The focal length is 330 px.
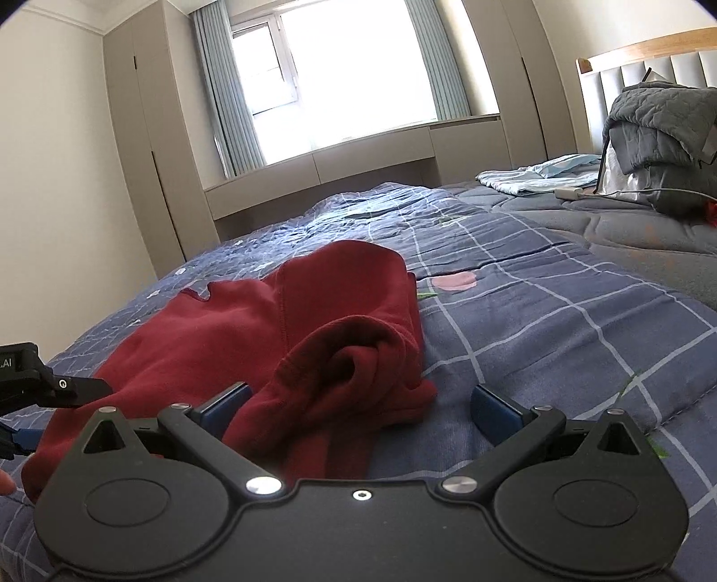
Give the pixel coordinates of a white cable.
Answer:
[628, 193]

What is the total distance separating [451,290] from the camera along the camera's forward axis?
0.862ft

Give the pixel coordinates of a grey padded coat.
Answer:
(659, 130)

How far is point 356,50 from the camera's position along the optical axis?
1958mm

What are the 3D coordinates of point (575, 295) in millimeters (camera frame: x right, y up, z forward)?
(129, 7, 174)

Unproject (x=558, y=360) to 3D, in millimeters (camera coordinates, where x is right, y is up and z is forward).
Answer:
(91, -25, 136)

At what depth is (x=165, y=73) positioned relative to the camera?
143.1 cm

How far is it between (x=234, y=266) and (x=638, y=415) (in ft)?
2.50

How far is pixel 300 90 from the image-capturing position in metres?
2.09

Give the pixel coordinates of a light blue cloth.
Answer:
[538,177]

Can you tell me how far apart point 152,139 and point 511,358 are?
2.27 meters

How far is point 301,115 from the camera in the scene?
215.6 centimetres

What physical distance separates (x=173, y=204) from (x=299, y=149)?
99.7cm

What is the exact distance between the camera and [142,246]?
5.932ft

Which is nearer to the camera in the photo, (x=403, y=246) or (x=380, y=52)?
(x=403, y=246)

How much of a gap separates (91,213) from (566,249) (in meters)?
2.07

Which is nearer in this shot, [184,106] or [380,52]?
[184,106]

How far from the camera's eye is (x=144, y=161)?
163.9 centimetres

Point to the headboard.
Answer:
(650, 58)

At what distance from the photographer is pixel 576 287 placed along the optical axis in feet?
0.61
